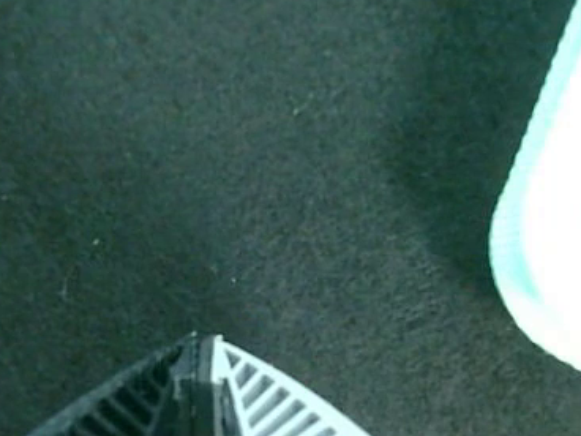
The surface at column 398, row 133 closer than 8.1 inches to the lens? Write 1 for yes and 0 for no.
1
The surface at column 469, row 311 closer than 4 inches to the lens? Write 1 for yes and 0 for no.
0
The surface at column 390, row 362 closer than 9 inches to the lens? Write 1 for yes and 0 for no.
1
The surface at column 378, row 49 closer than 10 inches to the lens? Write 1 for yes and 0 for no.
1
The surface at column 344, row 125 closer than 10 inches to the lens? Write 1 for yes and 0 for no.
1
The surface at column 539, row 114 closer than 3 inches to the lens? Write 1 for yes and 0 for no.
0
